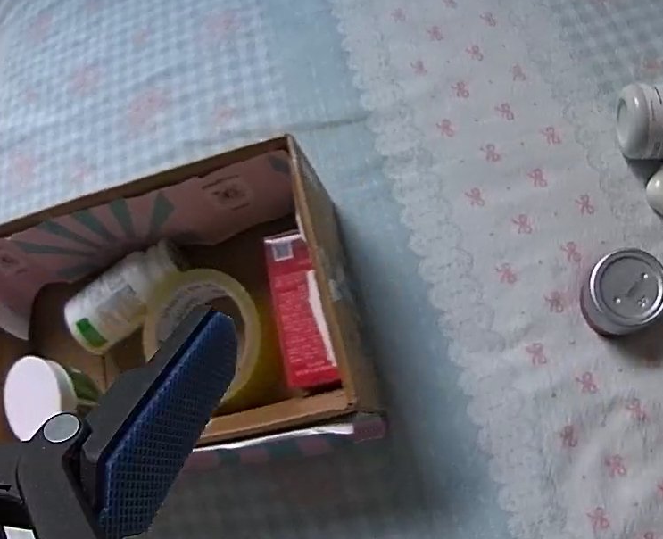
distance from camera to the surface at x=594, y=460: 31.2 cm
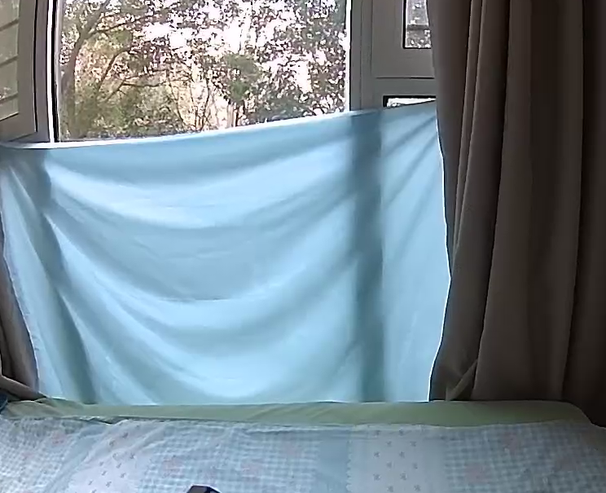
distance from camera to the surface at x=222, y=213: 123.6 cm
